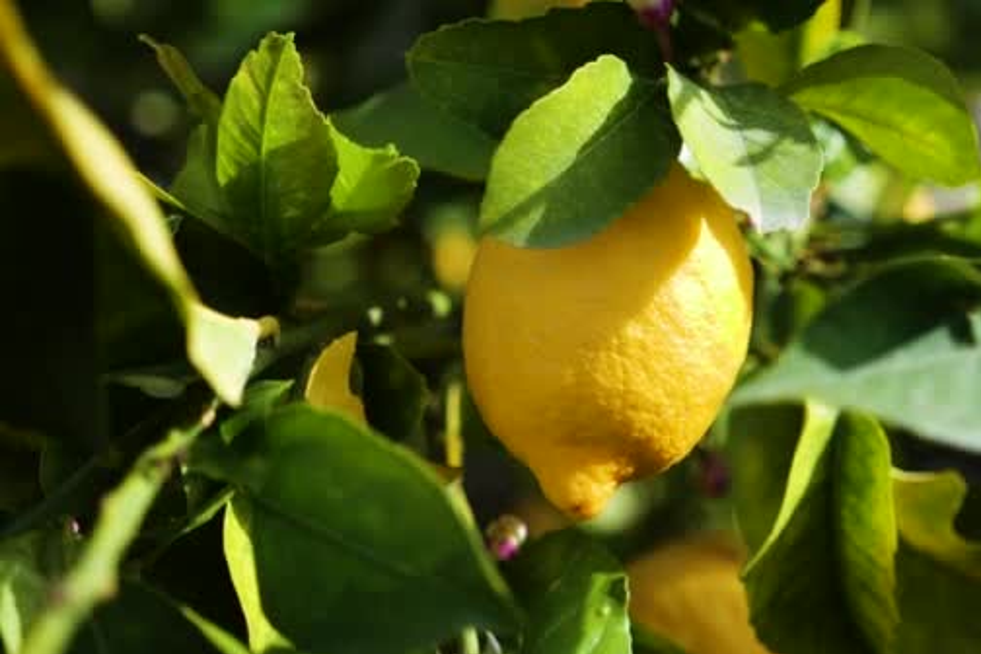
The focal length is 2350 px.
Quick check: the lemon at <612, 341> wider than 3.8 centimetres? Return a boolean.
true

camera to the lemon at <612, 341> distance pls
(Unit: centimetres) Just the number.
52.0

